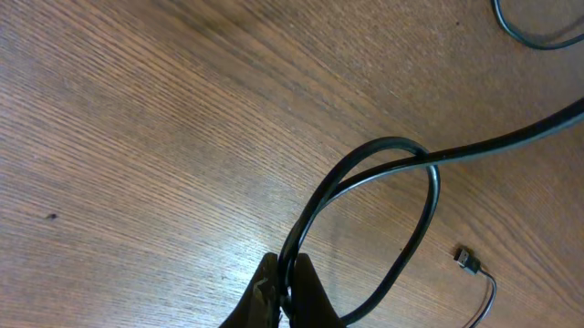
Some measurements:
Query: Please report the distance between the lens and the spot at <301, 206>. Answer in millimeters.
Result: roughly 182 millimeters
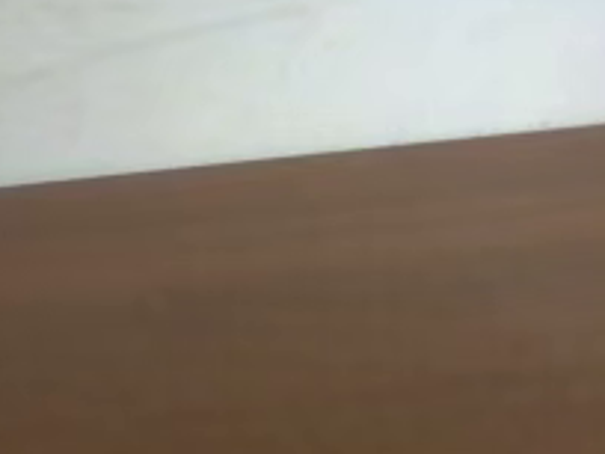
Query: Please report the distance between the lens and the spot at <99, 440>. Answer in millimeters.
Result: roughly 380 millimeters
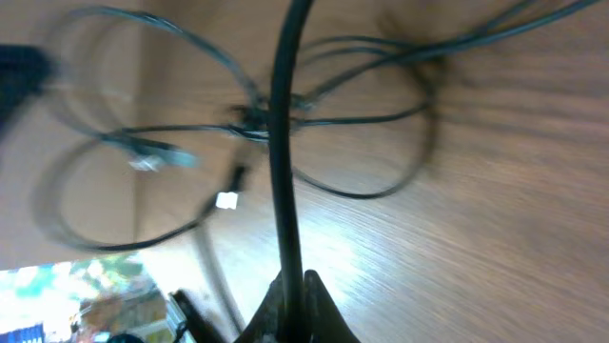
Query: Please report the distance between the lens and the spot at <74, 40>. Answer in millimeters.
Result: roughly 653 millimeters
